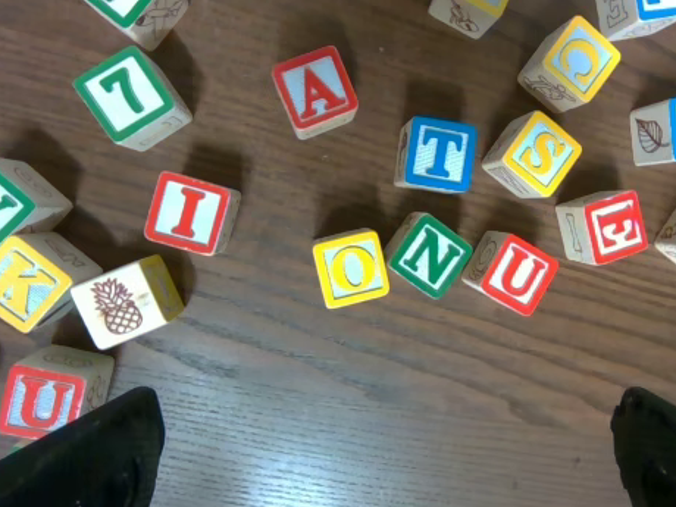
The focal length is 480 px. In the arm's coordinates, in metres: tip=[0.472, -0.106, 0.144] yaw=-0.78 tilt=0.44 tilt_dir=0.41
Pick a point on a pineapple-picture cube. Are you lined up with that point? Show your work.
Pineapple-picture cube: at (127, 300)
Where the gripper would land: (336, 308)
Error right in the picture ≈ -0.088 m
Error up in the picture ≈ 0.005 m
Picture right, in the arm's axes = (cos(yaw), sin(yaw)) = (cos(-0.78), sin(-0.78)) = (0.711, -0.703)
Picture up, in the arm's axes = (-sin(yaw), cos(yaw)) = (0.703, 0.711)
Move = error right × picture right + error up × picture up = -0.088 × (0.711, -0.703) + 0.005 × (0.703, 0.711) = (-0.059, 0.065) m
Goal = tip + move = (0.472, -0.106) + (-0.059, 0.065) = (0.413, -0.041) m
Distance to move = √((-0.059)² + 0.065²) = 0.088 m
Lined up (within 0.02 m)? 0.088 ≥ 0.02, so no
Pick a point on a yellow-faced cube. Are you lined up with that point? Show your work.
Yellow-faced cube: at (349, 253)
Where the gripper would land: (336, 308)
Error right in the picture ≈ 0.005 m
Error up in the picture ≈ 0.025 m
Picture right, in the arm's axes = (cos(yaw), sin(yaw)) = (cos(-0.78), sin(-0.78)) = (0.711, -0.703)
Picture up, in the arm's axes = (-sin(yaw), cos(yaw)) = (0.703, 0.711)
Move = error right × picture right + error up × picture up = 0.005 × (0.711, -0.703) + 0.025 × (0.703, 0.711) = (0.021, 0.014) m
Goal = tip + move = (0.472, -0.106) + (0.021, 0.014) = (0.493, -0.092) m
Distance to move = √(0.021² + 0.014²) = 0.025 m
Lined up (within 0.02 m)? 0.025 ≥ 0.02, so no
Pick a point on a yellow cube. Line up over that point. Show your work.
Yellow cube: at (529, 160)
Where the gripper would land: (336, 308)
Error right in the picture ≈ 0.088 m
Error up in the picture ≈ 0.067 m
Picture right, in the arm's axes = (cos(yaw), sin(yaw)) = (cos(-0.78), sin(-0.78)) = (0.711, -0.703)
Picture up, in the arm's axes = (-sin(yaw), cos(yaw)) = (0.703, 0.711)
Move = error right × picture right + error up × picture up = 0.088 × (0.711, -0.703) + 0.067 × (0.703, 0.711) = (0.110, -0.014) m
Goal = tip + move = (0.472, -0.106) + (0.110, -0.014) = (0.582, -0.120) m
Distance to move = √(0.110² + (-0.014)²) = 0.111 m
Lined up before the move (within 0.02 m)? 0.111 ≥ 0.02, so no
